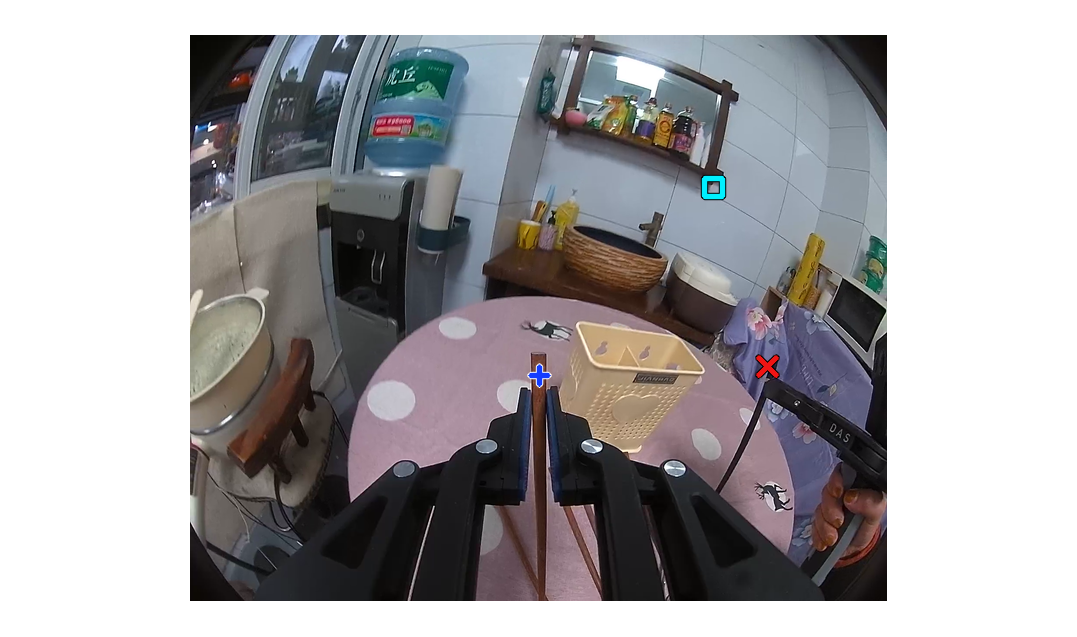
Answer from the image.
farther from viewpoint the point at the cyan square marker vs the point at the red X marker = the point at the cyan square marker
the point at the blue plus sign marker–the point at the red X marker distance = 96.1 cm
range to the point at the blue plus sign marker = 11.1 cm
